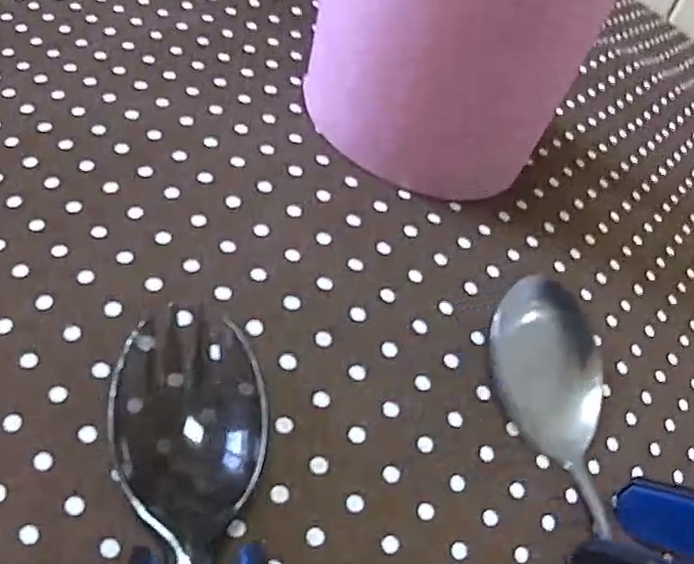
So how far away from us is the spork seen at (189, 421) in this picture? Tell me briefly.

The spork seen at (189, 421) sits about 0.128 m away.

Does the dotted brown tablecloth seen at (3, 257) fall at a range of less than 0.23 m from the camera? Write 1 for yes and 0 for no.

1

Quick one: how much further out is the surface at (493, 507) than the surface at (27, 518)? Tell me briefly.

Depth difference is 0.032 m.

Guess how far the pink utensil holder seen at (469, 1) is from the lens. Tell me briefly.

Approximately 0.142 m.

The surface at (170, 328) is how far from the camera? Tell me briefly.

Looks like 0.140 m.

